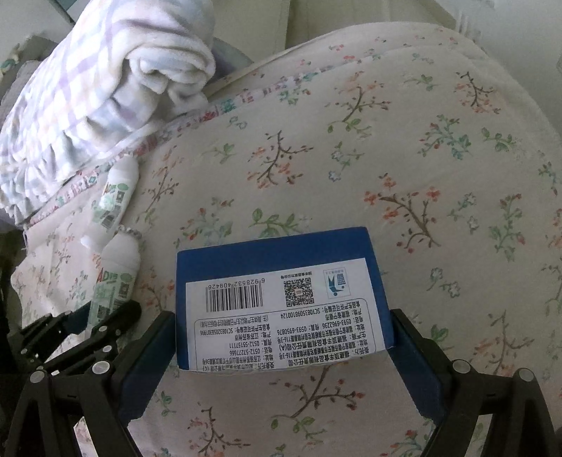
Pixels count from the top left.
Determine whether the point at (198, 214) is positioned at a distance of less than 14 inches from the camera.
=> Yes
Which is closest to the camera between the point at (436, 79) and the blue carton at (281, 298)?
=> The blue carton at (281, 298)
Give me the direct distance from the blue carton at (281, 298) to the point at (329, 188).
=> 3.9 inches
